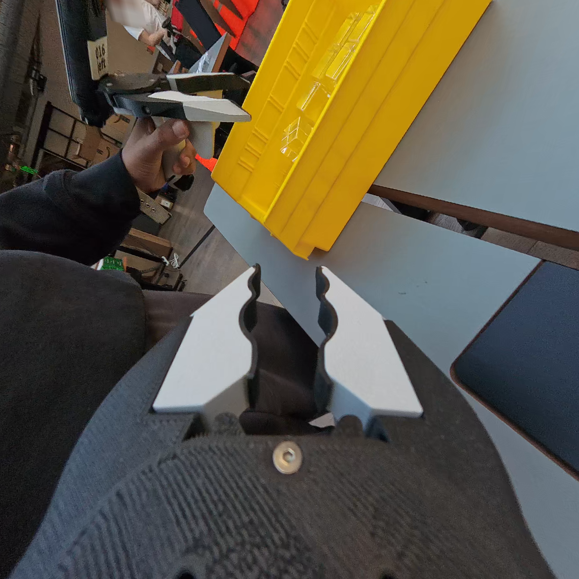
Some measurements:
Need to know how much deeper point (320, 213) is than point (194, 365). 16.3 cm
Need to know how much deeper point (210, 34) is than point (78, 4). 149.8 cm
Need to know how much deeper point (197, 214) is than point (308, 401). 336.9 cm
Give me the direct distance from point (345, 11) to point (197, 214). 368.5 cm
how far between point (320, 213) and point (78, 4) 27.2 cm
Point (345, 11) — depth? 31.5 cm
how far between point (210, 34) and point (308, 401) 246.4 cm
